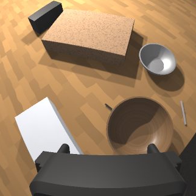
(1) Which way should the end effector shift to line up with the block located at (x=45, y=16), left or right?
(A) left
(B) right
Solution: (A)
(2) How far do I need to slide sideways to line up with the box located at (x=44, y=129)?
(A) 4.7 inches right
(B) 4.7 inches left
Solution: (B)
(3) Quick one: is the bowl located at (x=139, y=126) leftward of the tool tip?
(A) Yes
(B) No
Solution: (B)
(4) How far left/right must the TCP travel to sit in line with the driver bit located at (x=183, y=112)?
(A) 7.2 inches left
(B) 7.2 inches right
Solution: (B)
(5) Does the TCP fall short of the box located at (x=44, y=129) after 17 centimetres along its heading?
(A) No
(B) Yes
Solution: (A)
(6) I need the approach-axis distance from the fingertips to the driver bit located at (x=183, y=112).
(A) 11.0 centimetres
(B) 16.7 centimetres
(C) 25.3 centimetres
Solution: (B)
